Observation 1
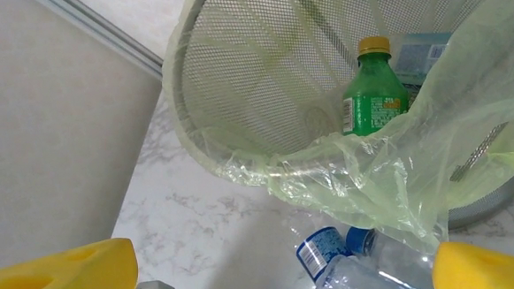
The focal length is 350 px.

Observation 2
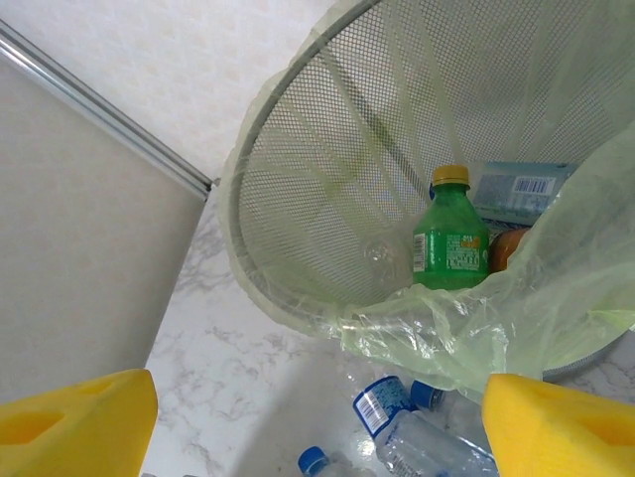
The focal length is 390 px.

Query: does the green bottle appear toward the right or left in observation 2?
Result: right
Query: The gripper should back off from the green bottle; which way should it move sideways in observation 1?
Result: left
